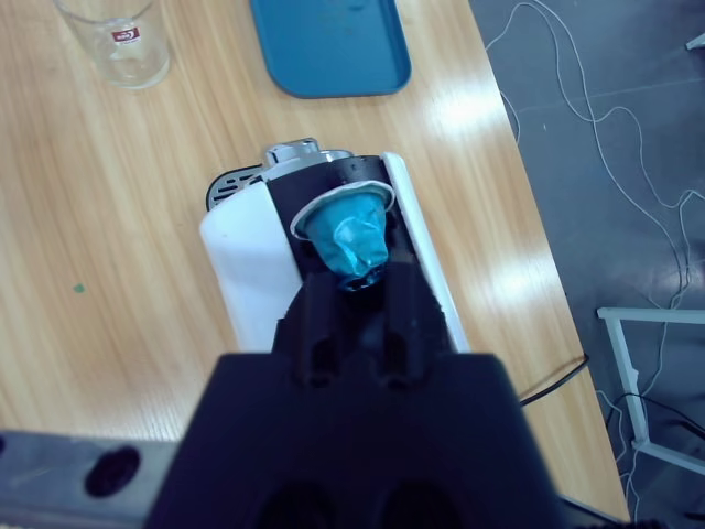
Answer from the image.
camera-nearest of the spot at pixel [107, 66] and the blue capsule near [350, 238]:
The blue capsule near [350, 238]
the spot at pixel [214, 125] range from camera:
31.2 cm
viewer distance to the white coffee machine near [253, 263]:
11.9 cm
